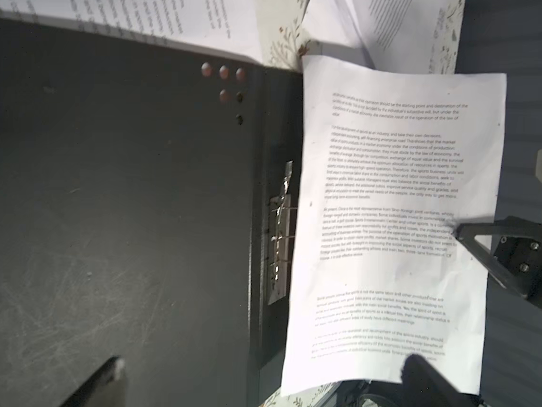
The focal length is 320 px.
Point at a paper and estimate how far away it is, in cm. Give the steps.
Location: (401, 152)
Opposite edges: (385, 380), (404, 74)
Size in the image = √((404 − 385)² + (380 − 74)²) = 307 px
True size ≈ 29.2 cm
Depth = focal length × true size / size in the image = 320 × 29.2 / 307 = 30.4 cm
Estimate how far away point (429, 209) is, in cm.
31.8
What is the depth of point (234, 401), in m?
0.292
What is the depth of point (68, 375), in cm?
18.2
